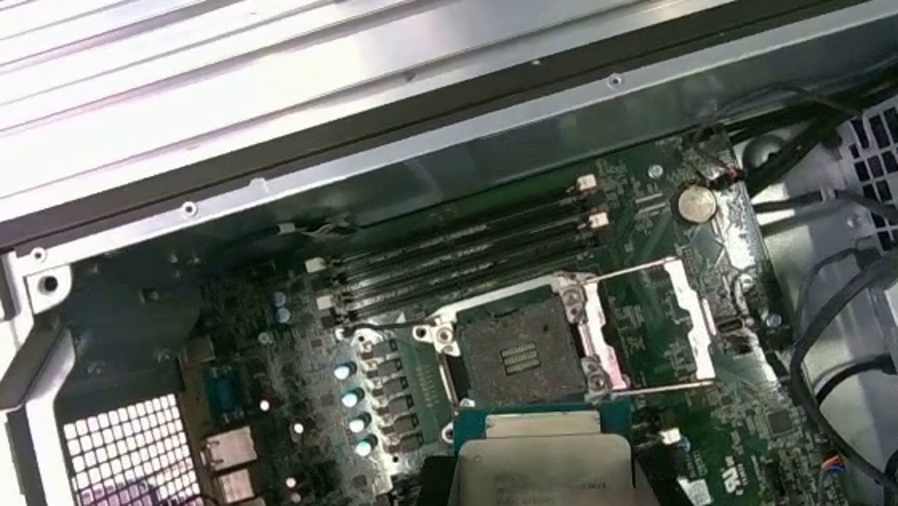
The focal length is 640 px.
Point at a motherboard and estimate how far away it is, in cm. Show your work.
Pixel: (605, 279)
Edges: (218, 482), (788, 329)
Span in pixels = sqrt((788 - 218)**2 + (482 - 329)**2) = 590 px
True span ~ 30.0 cm
Depth = focal length * true span / span in pixels = 640 * 30.0 / 590 = 32.5 cm
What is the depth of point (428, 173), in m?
0.275
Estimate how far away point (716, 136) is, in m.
0.344
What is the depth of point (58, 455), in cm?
20.9
